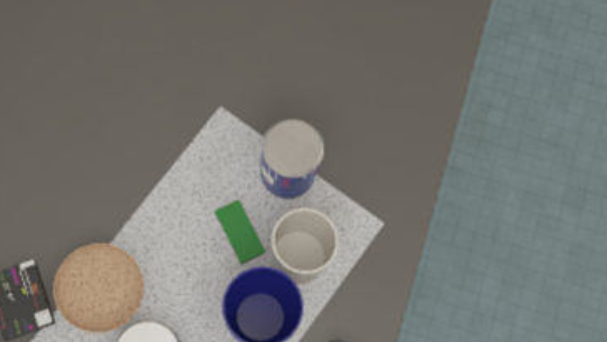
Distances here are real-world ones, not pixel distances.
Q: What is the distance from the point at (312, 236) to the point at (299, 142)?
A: 6 inches.
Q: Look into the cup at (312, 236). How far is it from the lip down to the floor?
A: 4 inches.
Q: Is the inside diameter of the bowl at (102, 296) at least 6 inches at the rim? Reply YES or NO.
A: NO.
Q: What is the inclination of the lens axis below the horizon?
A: 72°.
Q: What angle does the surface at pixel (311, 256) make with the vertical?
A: 90°.
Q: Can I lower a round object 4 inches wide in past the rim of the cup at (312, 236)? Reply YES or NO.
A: NO.
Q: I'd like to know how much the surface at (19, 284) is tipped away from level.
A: 0°.
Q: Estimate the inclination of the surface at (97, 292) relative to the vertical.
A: 90°.
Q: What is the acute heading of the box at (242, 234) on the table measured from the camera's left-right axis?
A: 62°.
